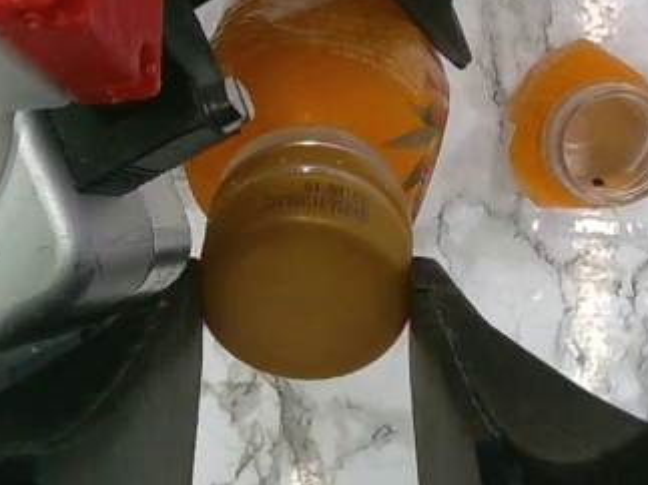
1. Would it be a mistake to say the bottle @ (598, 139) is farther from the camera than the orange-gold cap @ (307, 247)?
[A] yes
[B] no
[B]
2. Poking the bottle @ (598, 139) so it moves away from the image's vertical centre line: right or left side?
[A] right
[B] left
[B]
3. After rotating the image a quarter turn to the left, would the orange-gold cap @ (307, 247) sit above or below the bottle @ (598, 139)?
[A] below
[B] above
[A]
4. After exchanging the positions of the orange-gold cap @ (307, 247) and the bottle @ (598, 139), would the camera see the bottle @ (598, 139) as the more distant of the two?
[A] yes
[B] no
[B]
